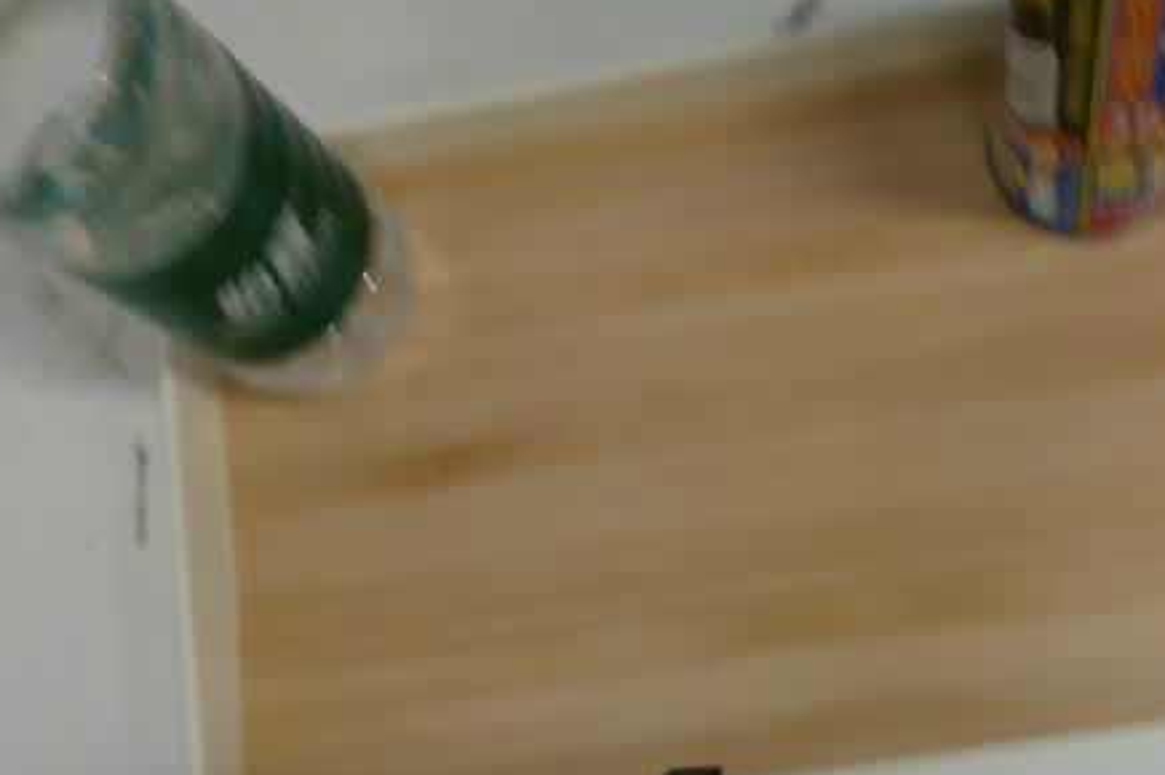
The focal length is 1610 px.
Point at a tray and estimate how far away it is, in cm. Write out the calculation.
Pixel: (762, 482)
Endpoints: (706, 64), (809, 767)
Apparent span = √((809 - 706)² + (767 - 64)²) = 711 px
Real span ≈ 18.7 cm
Distance = focal length · real span / apparent span = 1610 · 18.7 / 711 = 42.3 cm
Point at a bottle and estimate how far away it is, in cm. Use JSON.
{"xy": [188, 188], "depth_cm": 33.1}
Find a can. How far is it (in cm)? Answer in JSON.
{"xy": [1104, 94], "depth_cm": 35.5}
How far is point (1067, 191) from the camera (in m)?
0.393
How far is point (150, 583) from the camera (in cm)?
44.2
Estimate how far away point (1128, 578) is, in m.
0.405
